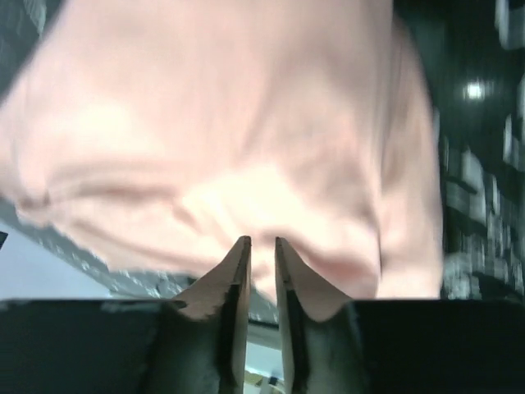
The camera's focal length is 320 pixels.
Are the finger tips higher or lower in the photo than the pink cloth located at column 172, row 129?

Lower.

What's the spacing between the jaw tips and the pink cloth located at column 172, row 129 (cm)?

Roughly 12.3 centimeters.

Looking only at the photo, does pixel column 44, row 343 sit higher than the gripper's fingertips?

No.

